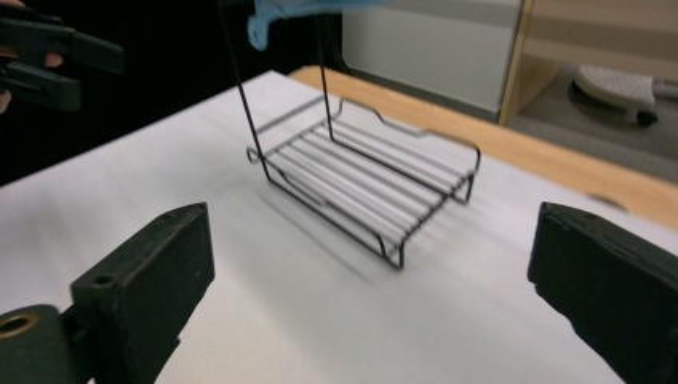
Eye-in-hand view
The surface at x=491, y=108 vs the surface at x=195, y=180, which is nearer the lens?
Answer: surface at x=195, y=180
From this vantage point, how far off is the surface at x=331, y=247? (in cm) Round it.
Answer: 33
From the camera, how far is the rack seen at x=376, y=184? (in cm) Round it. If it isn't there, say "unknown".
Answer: 39
